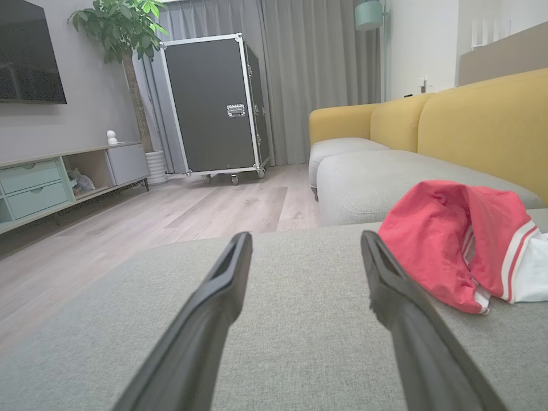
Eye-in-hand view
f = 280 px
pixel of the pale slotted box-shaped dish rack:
Not found.
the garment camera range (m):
0.28
